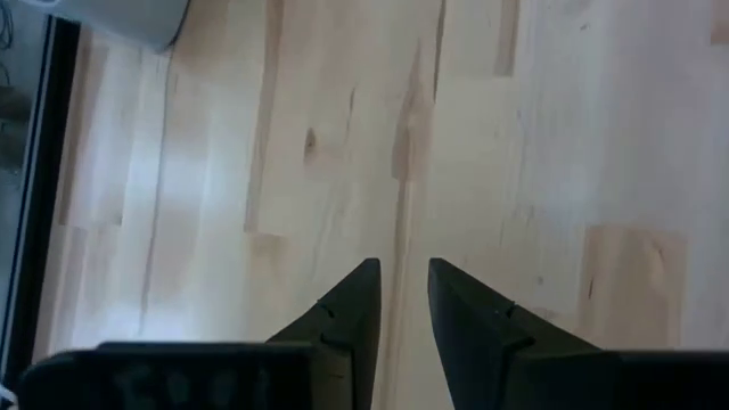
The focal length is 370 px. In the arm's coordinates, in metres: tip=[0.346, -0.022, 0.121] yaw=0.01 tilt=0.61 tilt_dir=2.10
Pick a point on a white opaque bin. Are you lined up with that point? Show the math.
White opaque bin: pixel (145, 21)
Spot straight below the gripper: (451, 272)
Error right in the picture ≈ -0.215 m
Error up in the picture ≈ 0.190 m
Picture right, in the arm's axes = (cos(yaw), sin(yaw)) = (cos(0.01), sin(0.01)) = (1.000, 0.010)
Picture up, in the arm's axes = (-sin(yaw), cos(yaw)) = (-0.010, 1.000)
Move = error right × picture right + error up × picture up = -0.215 × (1.000, 0.010) + 0.190 × (-0.010, 1.000) = (-0.217, 0.188) m
Target = tip + move = (0.346, -0.022) + (-0.217, 0.188) = (0.129, 0.166) m
Length of the move = √((-0.217)² + 0.188²) = 0.287 m
Lined up (within 0.02 m)? 0.287 ≥ 0.02, so no
